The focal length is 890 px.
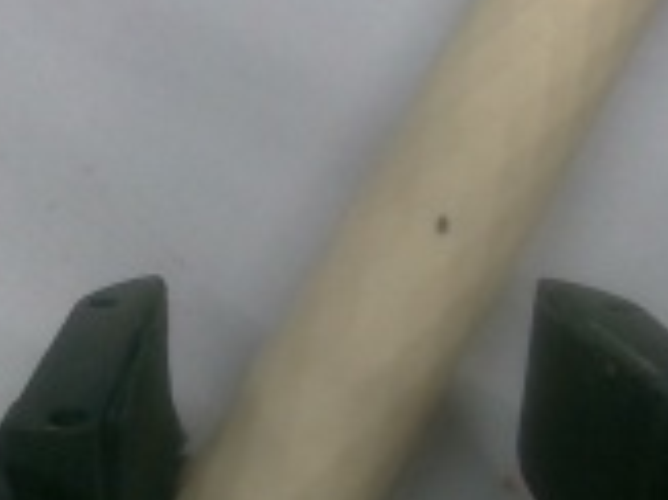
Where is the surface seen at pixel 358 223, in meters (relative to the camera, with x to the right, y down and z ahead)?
(0.003, -0.003, 0.112)

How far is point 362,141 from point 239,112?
0.73 inches

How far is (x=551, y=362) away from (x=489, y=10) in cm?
5.4

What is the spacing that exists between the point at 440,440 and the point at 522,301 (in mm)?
23

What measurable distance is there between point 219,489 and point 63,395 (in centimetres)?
2.6

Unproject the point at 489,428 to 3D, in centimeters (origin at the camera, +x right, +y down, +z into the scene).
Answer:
(2.1, 2.4, 11.8)

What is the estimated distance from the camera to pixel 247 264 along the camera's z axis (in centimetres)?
12.3

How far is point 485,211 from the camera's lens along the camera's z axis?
0.111 m

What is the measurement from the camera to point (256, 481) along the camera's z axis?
3.80 inches

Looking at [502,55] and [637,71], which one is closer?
[502,55]

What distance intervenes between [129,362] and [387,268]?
0.039 meters

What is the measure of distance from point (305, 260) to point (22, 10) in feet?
0.189

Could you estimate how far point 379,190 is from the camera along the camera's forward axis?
0.375 ft

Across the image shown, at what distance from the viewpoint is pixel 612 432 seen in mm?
80

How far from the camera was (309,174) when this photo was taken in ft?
0.424

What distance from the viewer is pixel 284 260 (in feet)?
0.406

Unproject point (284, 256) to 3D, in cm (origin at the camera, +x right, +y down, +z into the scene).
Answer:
(-0.7, 0.1, 12.4)

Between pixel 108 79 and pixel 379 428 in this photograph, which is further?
pixel 108 79

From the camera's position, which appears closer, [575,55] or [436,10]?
[575,55]

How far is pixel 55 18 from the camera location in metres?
0.134

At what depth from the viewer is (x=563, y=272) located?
12.9cm
